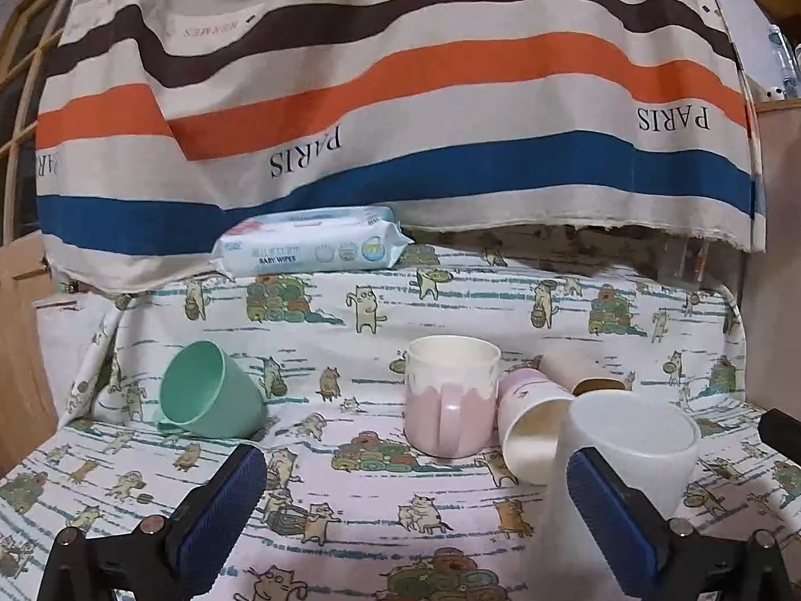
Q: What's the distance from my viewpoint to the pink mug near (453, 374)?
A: 27.6 cm
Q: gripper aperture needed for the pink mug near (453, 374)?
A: 7.6 cm
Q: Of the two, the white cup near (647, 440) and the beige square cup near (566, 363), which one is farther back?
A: the beige square cup
